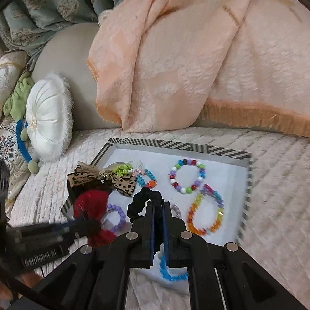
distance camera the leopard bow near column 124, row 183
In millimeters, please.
278 mm, roughly.
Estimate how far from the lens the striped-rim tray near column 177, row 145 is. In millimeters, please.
Around 282 mm.
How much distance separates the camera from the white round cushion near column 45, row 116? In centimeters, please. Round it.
I'd say 42 cm.
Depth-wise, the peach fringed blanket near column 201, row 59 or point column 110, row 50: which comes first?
The peach fringed blanket near column 201, row 59, I think.
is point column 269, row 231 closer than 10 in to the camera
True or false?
true
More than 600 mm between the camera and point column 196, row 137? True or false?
false
